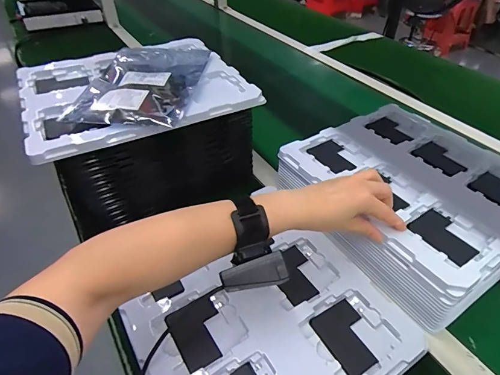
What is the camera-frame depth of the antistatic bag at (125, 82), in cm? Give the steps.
Opposite edges: (57, 120), (210, 52)
Physical span across the view ~ 26.1 cm
Span in the image = sqrt((210 - 57)**2 + (120 - 52)**2) = 167 px
Focal length ~ 350 px
Distance from the camera = focal length * physical span / span in the image = 350 * 26.1 / 167 = 54.7 cm
